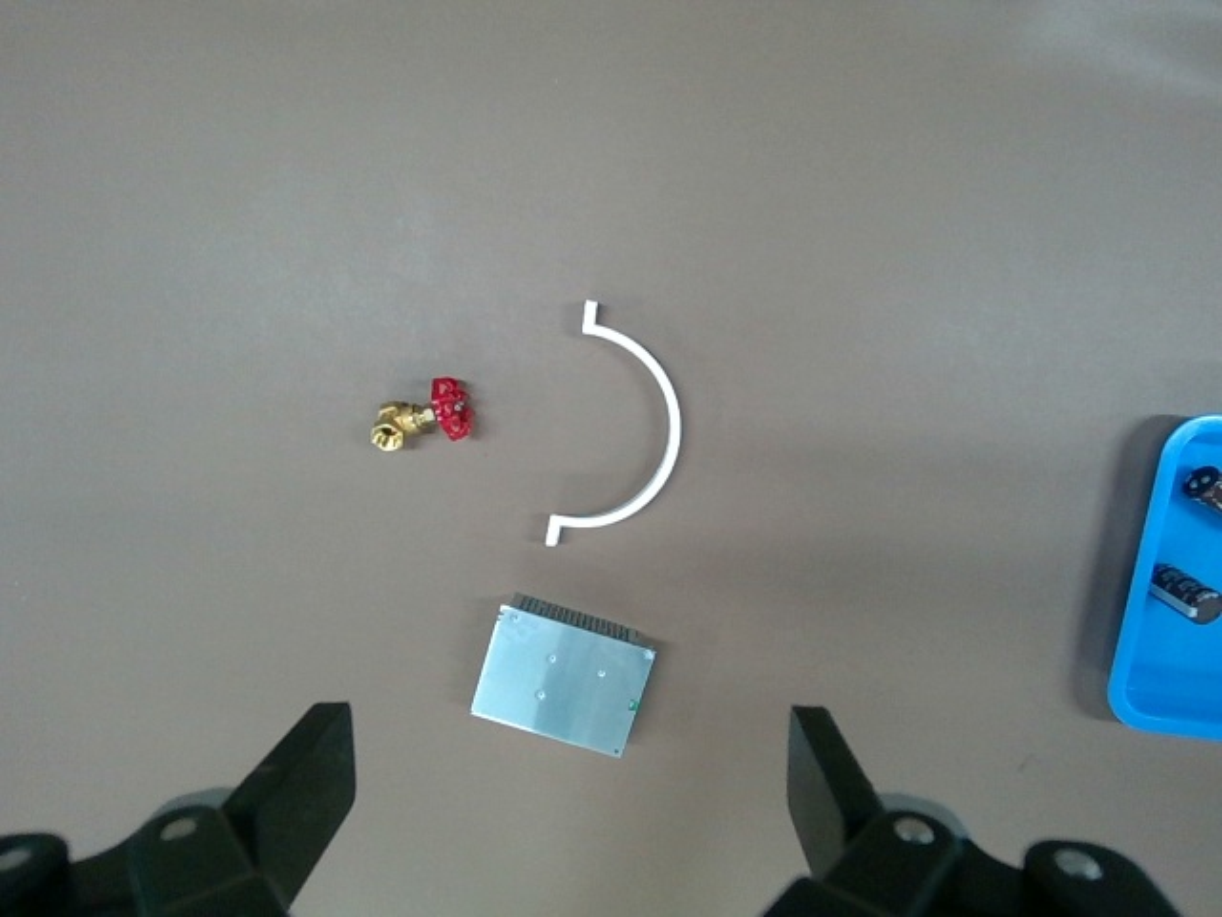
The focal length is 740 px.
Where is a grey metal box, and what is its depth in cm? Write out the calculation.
Position in the image: (564, 679)
Opposite edges: (487, 651), (643, 699)
Span in the image = √((643 - 487)² + (699 - 651)²) = 163 px
True span ≈ 13.2 cm
Distance = focal length × true span / span in the image = 740 × 13.2 / 163 = 59.9 cm
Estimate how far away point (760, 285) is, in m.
0.592
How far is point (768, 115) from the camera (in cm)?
57.4
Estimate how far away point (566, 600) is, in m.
0.630
